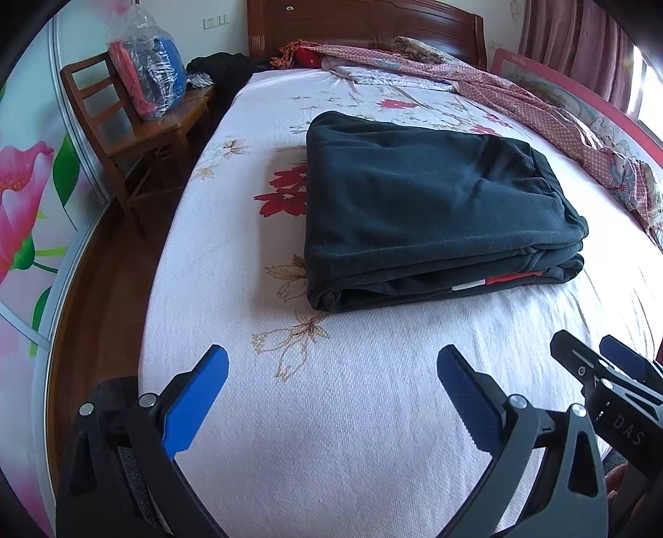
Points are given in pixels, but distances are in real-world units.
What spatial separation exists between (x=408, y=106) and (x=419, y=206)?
507 mm

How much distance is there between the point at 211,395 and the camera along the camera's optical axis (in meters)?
0.090

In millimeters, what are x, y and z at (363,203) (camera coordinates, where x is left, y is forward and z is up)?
(-23, 176, 53)

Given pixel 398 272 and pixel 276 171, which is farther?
pixel 276 171

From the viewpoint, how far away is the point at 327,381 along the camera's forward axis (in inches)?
5.57

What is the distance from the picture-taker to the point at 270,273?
0.615 feet

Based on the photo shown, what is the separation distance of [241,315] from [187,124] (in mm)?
797

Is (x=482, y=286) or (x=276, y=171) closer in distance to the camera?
(x=482, y=286)

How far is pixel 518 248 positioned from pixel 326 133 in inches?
8.63

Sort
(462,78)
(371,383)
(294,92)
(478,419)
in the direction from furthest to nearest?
(462,78)
(294,92)
(371,383)
(478,419)

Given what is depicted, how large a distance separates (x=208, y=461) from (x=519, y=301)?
0.258 metres

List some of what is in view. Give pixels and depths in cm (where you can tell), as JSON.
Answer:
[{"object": "patterned quilt", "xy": [517, 91]}, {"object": "wooden chair", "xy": [137, 137], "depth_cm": 57.8}, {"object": "bed", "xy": [373, 434], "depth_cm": 12.3}, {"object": "headboard", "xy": [365, 25]}]

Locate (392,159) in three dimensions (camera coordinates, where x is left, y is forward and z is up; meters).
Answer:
(-0.057, 0.214, 0.110)

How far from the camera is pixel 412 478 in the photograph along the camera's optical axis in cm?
10.5

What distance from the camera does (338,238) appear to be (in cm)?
16.1

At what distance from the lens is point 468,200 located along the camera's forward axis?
171mm

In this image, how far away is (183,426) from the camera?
0.065 m

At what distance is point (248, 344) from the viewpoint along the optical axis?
0.505 feet
